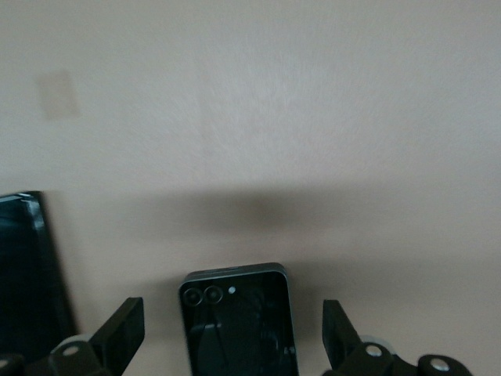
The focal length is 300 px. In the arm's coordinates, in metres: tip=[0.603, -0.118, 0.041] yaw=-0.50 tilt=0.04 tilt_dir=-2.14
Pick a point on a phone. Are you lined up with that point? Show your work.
Phone: pixel (236, 309)
Going straight down, the gripper lands at: (236, 285)
Offset right in the picture ≈ -0.001 m
Offset up in the picture ≈ -0.015 m
Picture right, in the arm's axes = (cos(yaw), sin(yaw)) = (cos(-0.50), sin(-0.50)) = (0.878, -0.479)
Picture up, in the arm's axes = (-sin(yaw), cos(yaw)) = (0.479, 0.878)
Move = offset right * picture right + offset up * picture up = -0.001 * (0.878, -0.479) + (-0.015) * (0.479, 0.878) = (-0.008, -0.013) m
Target = tip + move = (0.603, -0.118) + (-0.008, -0.013) = (0.595, -0.131) m
Length of the move = sqrt((-0.008)^2 + (-0.013)^2) = 0.015 m
Lined up (within 0.02 m)? 0.015 < 0.02, so yes
